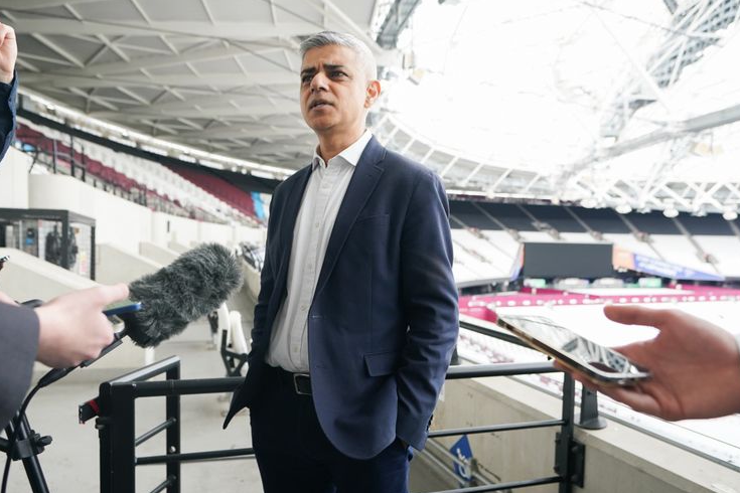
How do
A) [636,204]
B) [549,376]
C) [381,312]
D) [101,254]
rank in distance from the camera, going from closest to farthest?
1. [381,312]
2. [549,376]
3. [101,254]
4. [636,204]

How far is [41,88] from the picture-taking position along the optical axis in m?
20.2

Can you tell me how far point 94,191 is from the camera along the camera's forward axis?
11585mm

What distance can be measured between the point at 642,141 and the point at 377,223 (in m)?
17.0

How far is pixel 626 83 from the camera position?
15.8 meters

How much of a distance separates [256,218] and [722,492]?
32.1 m

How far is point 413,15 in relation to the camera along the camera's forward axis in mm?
11130

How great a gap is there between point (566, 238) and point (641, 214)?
19.8ft

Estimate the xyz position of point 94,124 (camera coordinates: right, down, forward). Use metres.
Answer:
(-13.23, -5.85, 25.09)

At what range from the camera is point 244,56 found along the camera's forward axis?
16310 mm

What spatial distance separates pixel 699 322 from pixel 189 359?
6280 millimetres

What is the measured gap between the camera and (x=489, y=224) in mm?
35865

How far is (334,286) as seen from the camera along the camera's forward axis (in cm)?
141

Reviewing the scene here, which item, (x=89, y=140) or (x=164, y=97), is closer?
(x=164, y=97)

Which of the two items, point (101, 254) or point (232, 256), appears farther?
point (101, 254)

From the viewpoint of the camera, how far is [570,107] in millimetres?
18147

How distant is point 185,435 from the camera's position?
12.8ft

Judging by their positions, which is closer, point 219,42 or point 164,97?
point 219,42

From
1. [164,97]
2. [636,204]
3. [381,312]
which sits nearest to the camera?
[381,312]

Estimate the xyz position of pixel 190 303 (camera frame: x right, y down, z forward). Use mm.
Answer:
(-512, 163, 1475)

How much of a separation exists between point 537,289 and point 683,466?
80.0 feet

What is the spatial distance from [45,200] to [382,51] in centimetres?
784

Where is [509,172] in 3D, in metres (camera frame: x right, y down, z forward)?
(8.74, -4.60, 32.27)
